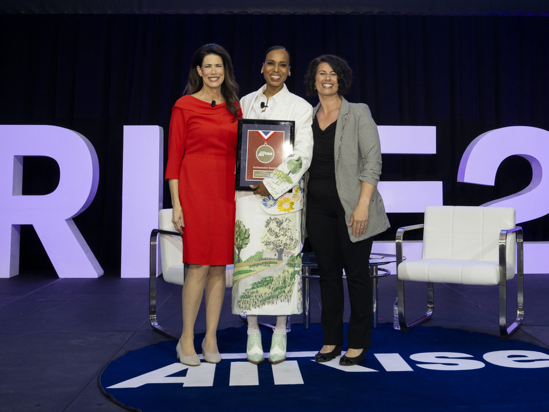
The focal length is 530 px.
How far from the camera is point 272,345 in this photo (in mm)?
2469

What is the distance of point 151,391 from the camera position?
211 centimetres

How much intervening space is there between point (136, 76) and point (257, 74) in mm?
1341

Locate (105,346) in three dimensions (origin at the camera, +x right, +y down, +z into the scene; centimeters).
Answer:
(-90, 75, 279)

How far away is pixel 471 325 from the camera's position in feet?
10.5

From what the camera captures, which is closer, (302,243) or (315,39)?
(302,243)

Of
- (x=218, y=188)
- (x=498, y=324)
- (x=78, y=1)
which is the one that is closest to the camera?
(x=218, y=188)

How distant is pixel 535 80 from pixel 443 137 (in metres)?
1.26

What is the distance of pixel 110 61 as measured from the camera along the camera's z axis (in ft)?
19.3

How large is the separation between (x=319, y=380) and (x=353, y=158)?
3.20ft

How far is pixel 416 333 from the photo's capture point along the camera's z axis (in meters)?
2.99

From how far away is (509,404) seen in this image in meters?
1.96

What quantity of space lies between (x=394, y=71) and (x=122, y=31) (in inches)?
121

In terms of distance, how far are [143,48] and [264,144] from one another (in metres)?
4.08

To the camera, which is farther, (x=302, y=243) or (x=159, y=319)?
(x=159, y=319)

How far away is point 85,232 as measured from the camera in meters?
5.86

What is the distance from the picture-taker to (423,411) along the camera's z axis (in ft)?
6.20

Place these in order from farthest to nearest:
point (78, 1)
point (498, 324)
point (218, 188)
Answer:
point (78, 1) → point (498, 324) → point (218, 188)

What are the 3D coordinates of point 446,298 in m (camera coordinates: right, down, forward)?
(1.34, 0.72, 4.10)

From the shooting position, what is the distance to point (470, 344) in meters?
2.76

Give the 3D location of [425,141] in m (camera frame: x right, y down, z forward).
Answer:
(1.56, -0.67, 5.42)

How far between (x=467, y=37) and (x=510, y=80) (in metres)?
0.69

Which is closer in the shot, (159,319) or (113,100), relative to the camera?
(159,319)
